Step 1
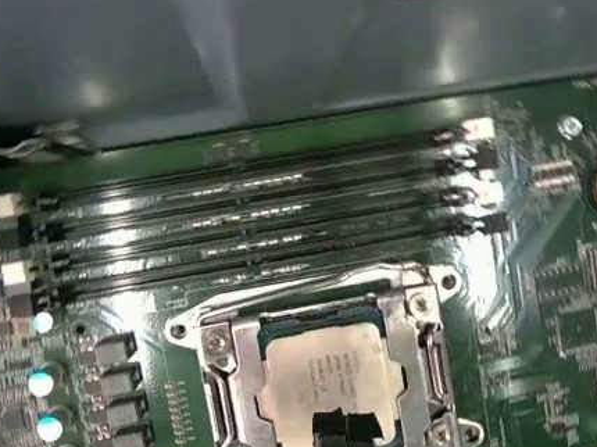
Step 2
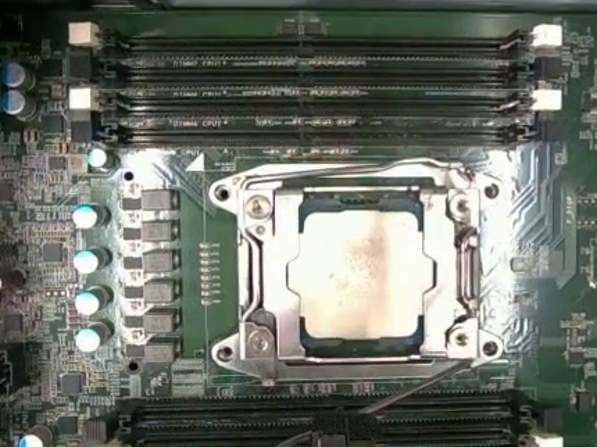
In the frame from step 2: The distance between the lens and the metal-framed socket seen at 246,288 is 191 mm.
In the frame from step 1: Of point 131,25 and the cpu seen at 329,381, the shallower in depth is point 131,25.
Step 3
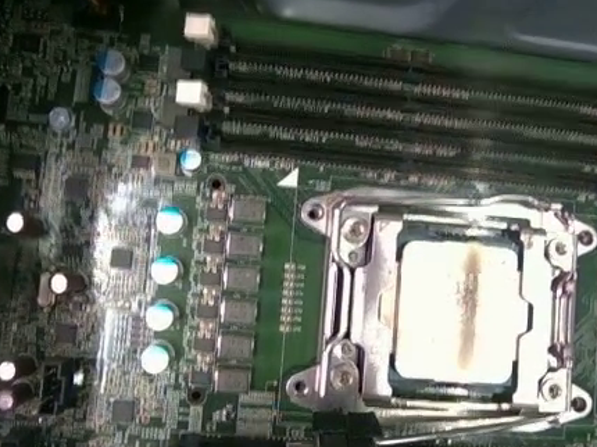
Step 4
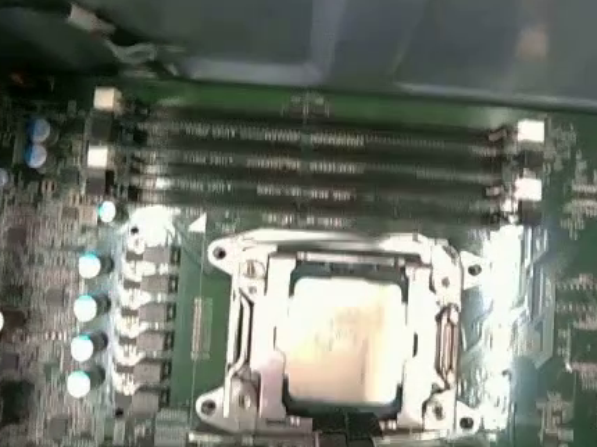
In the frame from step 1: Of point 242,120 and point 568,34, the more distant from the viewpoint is point 242,120.
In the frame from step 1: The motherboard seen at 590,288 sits 198 mm from the camera.
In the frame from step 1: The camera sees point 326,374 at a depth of 185 mm.
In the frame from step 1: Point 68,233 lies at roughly 182 mm from the camera.
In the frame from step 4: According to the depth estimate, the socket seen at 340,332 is 196 mm from the camera.
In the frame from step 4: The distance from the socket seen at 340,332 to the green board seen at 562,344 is 86 mm.
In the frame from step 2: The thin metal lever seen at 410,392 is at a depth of 196 mm.
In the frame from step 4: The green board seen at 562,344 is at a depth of 205 mm.
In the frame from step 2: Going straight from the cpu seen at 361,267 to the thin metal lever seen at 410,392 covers 50 mm.
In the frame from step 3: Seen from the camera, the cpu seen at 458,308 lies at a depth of 175 mm.
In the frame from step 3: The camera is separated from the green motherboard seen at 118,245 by 175 mm.
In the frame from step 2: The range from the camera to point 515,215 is 196 mm.
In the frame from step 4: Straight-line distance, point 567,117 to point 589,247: 51 mm.
